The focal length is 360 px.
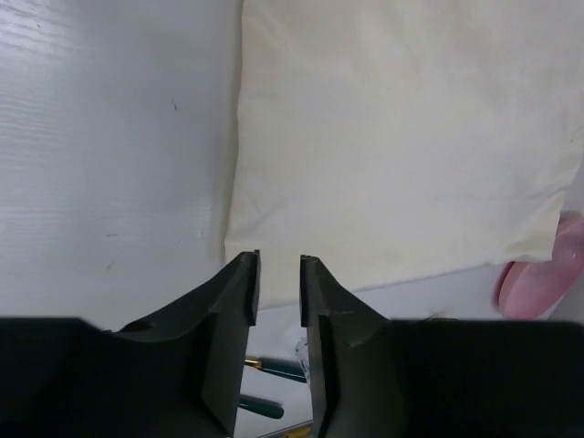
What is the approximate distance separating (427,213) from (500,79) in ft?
0.461

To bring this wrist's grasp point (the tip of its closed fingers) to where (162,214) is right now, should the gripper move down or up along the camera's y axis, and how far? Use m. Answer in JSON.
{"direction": "up", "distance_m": 0.022}

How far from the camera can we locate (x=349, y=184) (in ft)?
1.013

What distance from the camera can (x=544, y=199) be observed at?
48.0 cm

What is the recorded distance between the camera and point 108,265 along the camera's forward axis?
24.7 centimetres

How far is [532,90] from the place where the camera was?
0.357 meters

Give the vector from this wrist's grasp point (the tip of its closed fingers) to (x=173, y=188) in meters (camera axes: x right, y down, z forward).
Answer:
(-0.074, -0.040, 0.092)

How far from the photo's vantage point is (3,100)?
0.179 m

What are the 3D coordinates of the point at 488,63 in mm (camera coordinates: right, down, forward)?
(173, -139, 311)

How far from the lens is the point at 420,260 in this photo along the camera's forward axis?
0.410 meters

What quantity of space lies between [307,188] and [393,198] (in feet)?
0.323

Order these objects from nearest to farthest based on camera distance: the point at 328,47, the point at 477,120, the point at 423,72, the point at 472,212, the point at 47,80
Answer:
the point at 47,80
the point at 328,47
the point at 423,72
the point at 477,120
the point at 472,212

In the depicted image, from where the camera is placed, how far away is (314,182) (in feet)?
0.954

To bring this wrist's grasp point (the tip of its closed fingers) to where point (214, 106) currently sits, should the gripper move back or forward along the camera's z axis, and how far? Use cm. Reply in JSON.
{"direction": "forward", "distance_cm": 7.8}

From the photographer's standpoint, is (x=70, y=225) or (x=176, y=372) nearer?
(x=176, y=372)

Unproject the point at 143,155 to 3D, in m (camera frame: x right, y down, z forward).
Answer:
(-0.093, -0.042, 0.223)

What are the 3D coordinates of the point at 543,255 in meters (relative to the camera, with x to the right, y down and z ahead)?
(0.381, 0.051, 0.537)

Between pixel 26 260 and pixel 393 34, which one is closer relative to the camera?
pixel 26 260

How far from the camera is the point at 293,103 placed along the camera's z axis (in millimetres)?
249

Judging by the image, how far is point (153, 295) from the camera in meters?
0.276

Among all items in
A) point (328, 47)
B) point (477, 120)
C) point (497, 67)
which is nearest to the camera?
point (328, 47)

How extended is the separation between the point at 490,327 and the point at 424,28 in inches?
11.39

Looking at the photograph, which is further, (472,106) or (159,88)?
(472,106)

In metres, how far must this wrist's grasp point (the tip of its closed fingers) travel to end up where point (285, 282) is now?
0.185

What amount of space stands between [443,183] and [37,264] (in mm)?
350

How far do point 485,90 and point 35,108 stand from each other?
0.348 meters

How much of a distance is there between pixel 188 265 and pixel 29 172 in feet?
0.393
